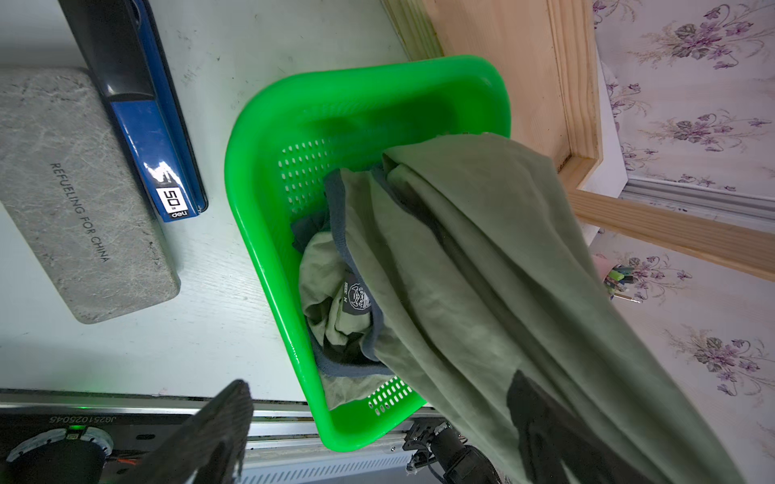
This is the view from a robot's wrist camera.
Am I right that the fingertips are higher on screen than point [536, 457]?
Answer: yes
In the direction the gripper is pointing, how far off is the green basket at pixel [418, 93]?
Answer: 19.6 centimeters
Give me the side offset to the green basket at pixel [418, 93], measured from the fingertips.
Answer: 3.0 centimeters to the right
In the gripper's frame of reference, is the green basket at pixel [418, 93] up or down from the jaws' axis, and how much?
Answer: 8.7 centimeters up
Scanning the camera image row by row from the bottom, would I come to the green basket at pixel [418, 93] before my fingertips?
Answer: no
